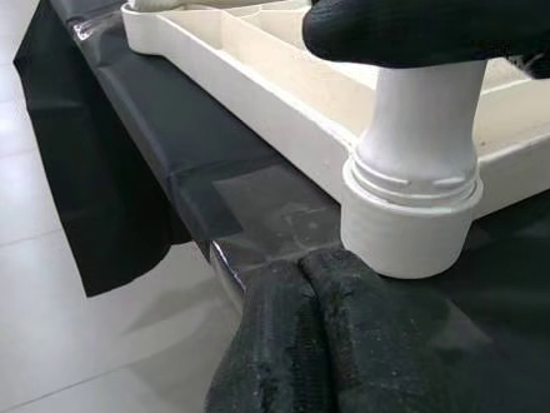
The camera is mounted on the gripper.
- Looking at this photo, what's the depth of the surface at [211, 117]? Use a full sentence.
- Along the camera's viewing axis, the surface at [211, 117] is 12.5 inches out.
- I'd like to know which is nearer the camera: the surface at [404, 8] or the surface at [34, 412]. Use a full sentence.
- In the depth comparison of the surface at [404, 8] and the surface at [34, 412], the closer one is the surface at [404, 8].
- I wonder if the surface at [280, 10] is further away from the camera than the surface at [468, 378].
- Yes.
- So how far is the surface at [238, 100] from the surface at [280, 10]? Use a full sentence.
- The actual distance between the surface at [238, 100] and the surface at [280, 10] is close to 5.5 inches.
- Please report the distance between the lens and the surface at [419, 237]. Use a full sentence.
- The distance between the lens and the surface at [419, 237] is 6.9 inches.
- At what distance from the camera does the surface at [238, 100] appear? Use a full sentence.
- The camera is separated from the surface at [238, 100] by 11.8 inches.
